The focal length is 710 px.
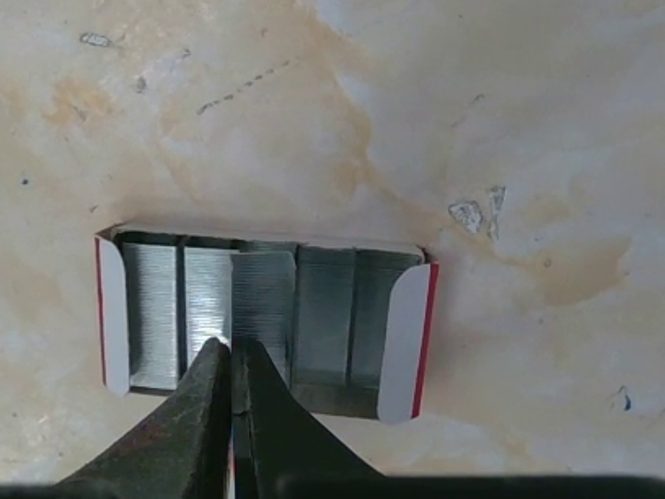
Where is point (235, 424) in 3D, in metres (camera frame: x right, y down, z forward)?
(-0.014, 0.025, 0.098)

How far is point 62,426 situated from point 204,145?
0.282 feet

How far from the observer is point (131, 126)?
14.8cm

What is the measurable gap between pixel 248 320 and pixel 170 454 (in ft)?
0.234

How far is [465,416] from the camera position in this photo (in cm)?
17.1

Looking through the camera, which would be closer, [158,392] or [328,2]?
[328,2]

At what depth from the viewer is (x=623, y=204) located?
15.1cm

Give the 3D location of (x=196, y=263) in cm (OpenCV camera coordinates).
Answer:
(-3.0, 0.3, 15.3)

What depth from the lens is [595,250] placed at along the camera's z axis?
6.08 inches

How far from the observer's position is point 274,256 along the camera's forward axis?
0.152m

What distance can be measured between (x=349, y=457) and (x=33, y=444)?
5.10 inches

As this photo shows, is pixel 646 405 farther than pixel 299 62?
Yes

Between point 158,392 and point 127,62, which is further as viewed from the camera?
point 158,392

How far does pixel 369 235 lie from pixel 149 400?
0.231ft

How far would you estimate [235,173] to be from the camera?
0.151m

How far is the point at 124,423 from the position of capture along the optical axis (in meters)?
0.177

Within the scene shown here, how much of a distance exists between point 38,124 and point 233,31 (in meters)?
0.048

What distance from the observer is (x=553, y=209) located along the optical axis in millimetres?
151

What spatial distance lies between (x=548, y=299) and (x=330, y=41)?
73 millimetres

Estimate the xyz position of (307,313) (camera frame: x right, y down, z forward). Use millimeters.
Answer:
(-6, 14, 154)

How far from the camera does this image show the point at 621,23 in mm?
138
